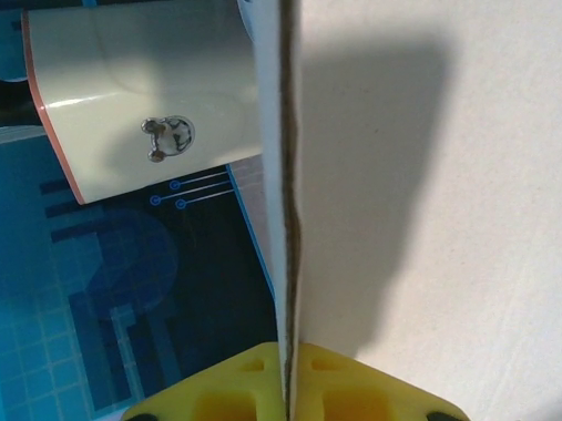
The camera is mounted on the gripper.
So which is further, the surface at (x=24, y=304) or the surface at (x=412, y=120)? surface at (x=24, y=304)
Between the surface at (x=412, y=120) and the surface at (x=132, y=114), how far is it, in cm? Just the number. 29.2
Distance, the surface at (x=226, y=37) to the surface at (x=448, y=32), in cm? Just the number. 31.0
Identify the one closer to the camera: the surface at (x=120, y=141) or the surface at (x=448, y=32). surface at (x=448, y=32)
From the viewpoint of this shot, is the surface at (x=71, y=109) under 20 centimetres away? No
How far away does the surface at (x=132, y=114) sit from the point where this was shot, in cm? Just the number. 32.4
Along the viewing direction, how far away is the surface at (x=226, y=37), in cm? Just the number. 34.5
